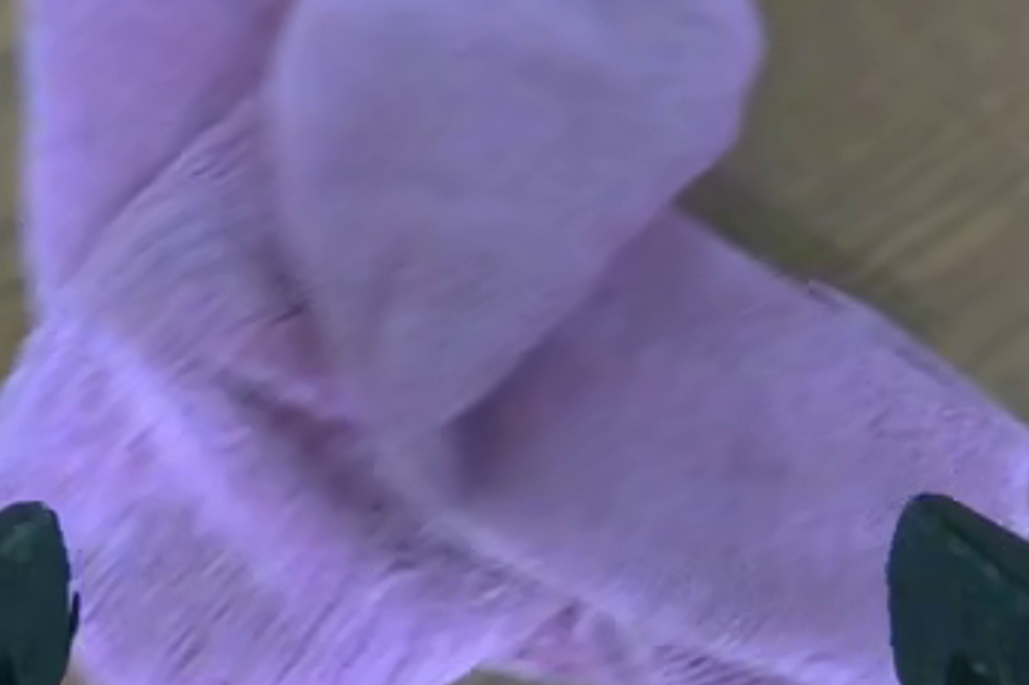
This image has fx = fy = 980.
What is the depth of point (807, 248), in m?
0.220
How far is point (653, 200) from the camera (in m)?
0.175
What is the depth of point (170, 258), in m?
0.198
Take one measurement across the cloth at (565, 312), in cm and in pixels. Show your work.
Real span ~ 17.9 cm
Endpoints: (28, 264), (912, 343)
Apparent span = sqrt((912 - 28)**2 + (343 - 264)**2) = 888 px
